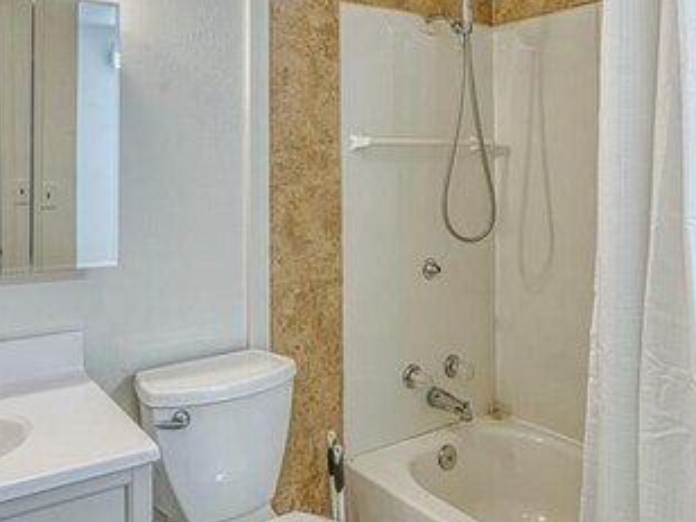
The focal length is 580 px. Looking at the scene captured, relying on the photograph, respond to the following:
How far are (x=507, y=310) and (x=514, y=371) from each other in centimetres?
23

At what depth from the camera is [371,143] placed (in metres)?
1.99

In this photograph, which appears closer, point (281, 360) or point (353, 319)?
point (281, 360)

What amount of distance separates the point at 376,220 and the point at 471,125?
59 centimetres

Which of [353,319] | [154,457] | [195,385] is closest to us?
[154,457]

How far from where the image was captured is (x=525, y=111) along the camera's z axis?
2.37 metres

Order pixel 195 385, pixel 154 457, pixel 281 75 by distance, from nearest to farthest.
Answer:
pixel 154 457 < pixel 195 385 < pixel 281 75

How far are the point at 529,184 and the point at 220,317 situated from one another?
1.33m

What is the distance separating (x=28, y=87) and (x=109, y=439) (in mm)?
842

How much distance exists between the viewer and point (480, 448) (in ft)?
7.94

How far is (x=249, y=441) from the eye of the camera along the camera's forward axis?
5.10 ft

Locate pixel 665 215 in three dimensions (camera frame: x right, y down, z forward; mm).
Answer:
(575, -102, 1268)

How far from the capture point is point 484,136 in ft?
7.90

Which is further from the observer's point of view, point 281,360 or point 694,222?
point 281,360

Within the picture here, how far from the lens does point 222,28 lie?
1.59 meters

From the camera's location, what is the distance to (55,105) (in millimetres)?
1297

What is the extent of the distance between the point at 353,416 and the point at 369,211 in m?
0.69

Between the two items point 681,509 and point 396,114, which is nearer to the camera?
point 681,509

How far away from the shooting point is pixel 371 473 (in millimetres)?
2034

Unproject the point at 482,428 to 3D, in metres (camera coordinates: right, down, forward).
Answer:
(0.45, 0.59, 2.45)

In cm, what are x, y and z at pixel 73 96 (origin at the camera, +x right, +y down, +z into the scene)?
(-70, -42, 132)

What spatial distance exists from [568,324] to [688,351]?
1.07 metres

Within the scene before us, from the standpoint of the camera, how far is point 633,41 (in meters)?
1.27
